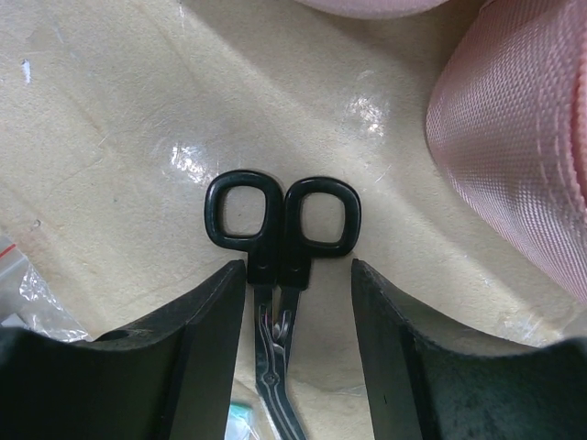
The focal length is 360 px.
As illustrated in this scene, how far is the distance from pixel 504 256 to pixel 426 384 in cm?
11.0

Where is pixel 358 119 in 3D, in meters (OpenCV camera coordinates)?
(0.022, -0.041, 0.138)

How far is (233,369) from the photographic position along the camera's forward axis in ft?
0.402

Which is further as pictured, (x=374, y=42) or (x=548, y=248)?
(x=374, y=42)

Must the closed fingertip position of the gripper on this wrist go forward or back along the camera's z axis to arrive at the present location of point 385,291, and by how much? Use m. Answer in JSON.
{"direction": "back", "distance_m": 0.044}

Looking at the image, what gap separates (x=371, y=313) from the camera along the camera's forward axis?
0.107 meters

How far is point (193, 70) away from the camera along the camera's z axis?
0.136 meters

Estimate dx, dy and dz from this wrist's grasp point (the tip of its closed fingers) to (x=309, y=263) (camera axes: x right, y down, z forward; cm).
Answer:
(0.5, -0.2, 0.1)

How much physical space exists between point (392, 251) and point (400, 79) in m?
0.067

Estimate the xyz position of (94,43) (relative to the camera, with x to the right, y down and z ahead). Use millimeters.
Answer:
(-78, -69, 135)

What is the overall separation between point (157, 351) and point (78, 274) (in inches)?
4.77

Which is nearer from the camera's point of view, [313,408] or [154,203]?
[154,203]

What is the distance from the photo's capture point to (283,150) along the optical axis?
142 mm

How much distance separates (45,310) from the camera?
157mm

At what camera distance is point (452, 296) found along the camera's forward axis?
15.4cm

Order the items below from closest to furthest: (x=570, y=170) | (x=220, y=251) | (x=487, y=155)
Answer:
(x=570, y=170), (x=487, y=155), (x=220, y=251)

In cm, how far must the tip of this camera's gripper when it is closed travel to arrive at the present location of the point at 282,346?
3.8

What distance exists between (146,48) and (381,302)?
0.408ft

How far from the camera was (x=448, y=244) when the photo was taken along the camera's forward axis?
0.149m

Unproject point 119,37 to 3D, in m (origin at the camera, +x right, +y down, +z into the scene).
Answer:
(-0.068, -0.071, 0.134)

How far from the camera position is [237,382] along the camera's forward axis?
0.167m

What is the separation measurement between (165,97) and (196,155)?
0.081 feet

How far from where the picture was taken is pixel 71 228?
15.2 cm

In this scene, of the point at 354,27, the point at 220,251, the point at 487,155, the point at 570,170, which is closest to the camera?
the point at 570,170

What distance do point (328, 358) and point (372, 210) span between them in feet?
0.230

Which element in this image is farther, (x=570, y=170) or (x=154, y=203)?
(x=154, y=203)

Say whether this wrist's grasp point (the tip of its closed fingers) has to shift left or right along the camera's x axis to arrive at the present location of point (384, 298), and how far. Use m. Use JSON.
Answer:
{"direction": "right", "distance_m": 0.025}
